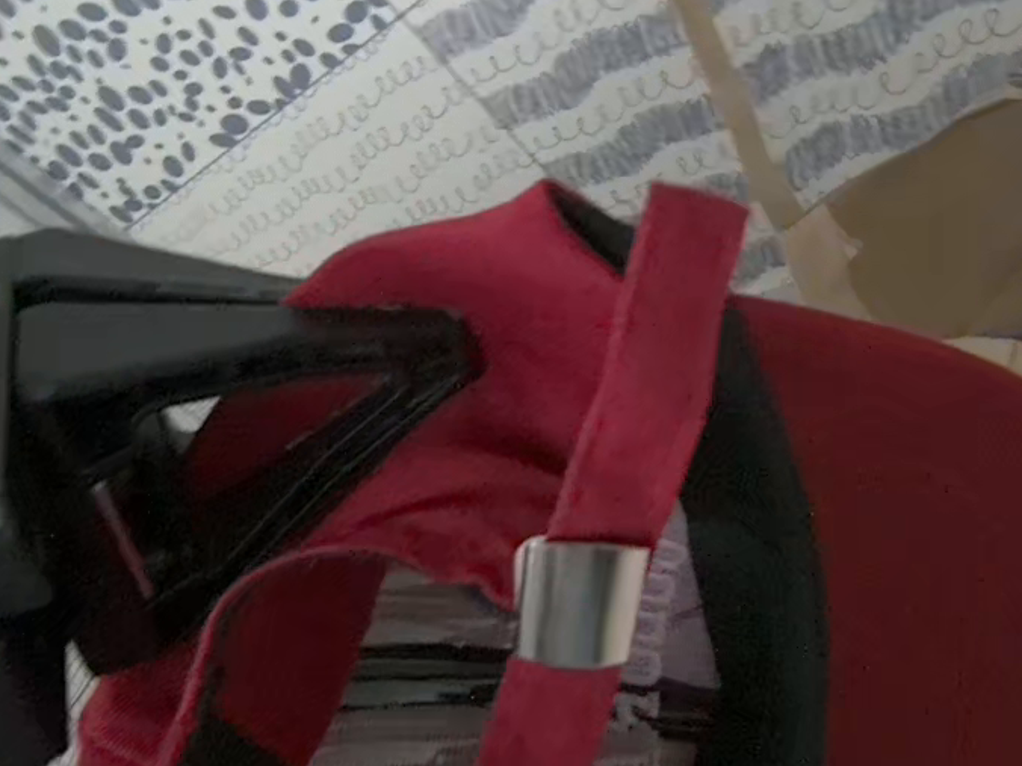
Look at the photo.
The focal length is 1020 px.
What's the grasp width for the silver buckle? 1.8cm
